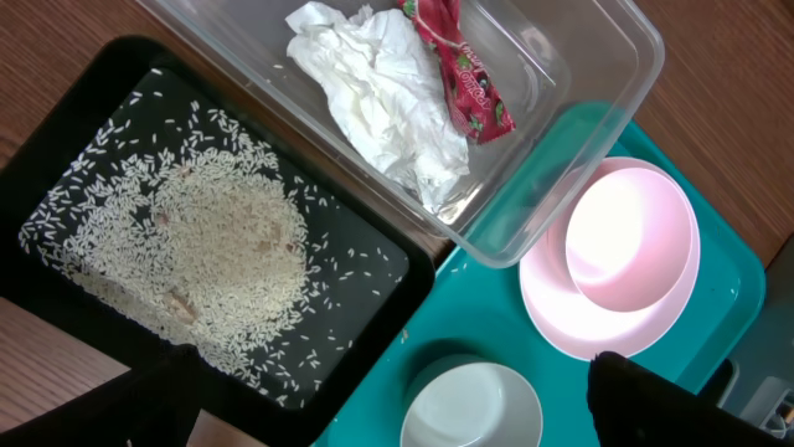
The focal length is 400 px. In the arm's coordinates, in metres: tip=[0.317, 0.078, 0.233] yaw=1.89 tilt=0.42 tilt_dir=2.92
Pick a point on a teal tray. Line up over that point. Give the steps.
Teal tray: at (469, 318)
Spot straight below the gripper: (331, 238)
Error right in the image ≈ 0.122 m
Error up in the image ≈ -0.075 m
Image right, in the arm's axes = (cos(yaw), sin(yaw)) = (cos(1.89), sin(1.89)) = (-0.314, 0.949)
Image up, in the arm's axes = (-sin(yaw), cos(yaw)) = (-0.949, -0.314)
Move = error right × image right + error up × image up = 0.122 × (-0.314, 0.949) + (-0.075) × (-0.949, -0.314) = (0.033, 0.139) m
New position = tip + move = (0.317, 0.078) + (0.033, 0.139) = (0.350, 0.217) m
Distance to move = √(0.033² + 0.139²) = 0.143 m
Lined up before the move (within 0.02 m)? 0.143 ≥ 0.02, so no
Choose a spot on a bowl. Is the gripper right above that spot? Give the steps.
Bowl: at (475, 404)
Spot straight below the gripper: (331, 238)
Error right in the image ≈ 0.128 m
Error up in the image ≈ -0.154 m
Image right, in the arm's axes = (cos(yaw), sin(yaw)) = (cos(1.89), sin(1.89)) = (-0.314, 0.949)
Image up, in the arm's axes = (-sin(yaw), cos(yaw)) = (-0.949, -0.314)
Move = error right × image right + error up × image up = 0.128 × (-0.314, 0.949) + (-0.154) × (-0.949, -0.314) = (0.106, 0.170) m
New position = tip + move = (0.317, 0.078) + (0.106, 0.170) = (0.423, 0.248) m
Distance to move = √(0.106² + 0.170²) = 0.200 m
Lined up (within 0.02 m)? 0.200 ≥ 0.02, so no
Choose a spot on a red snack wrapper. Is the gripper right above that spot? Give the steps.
Red snack wrapper: at (478, 111)
Spot straight below the gripper: (331, 238)
Error right in the image ≈ 0.101 m
Error up in the image ≈ 0.096 m
Image right, in the arm's axes = (cos(yaw), sin(yaw)) = (cos(1.89), sin(1.89)) = (-0.314, 0.949)
Image up, in the arm's axes = (-sin(yaw), cos(yaw)) = (-0.949, -0.314)
Move = error right × image right + error up × image up = 0.101 × (-0.314, 0.949) + 0.096 × (-0.949, -0.314) = (-0.123, 0.066) m
New position = tip + move = (0.317, 0.078) + (-0.123, 0.066) = (0.194, 0.144) m
Distance to move = √((-0.123)² + 0.066²) = 0.140 m
Lined up (within 0.02 m)? 0.140 ≥ 0.02, so no
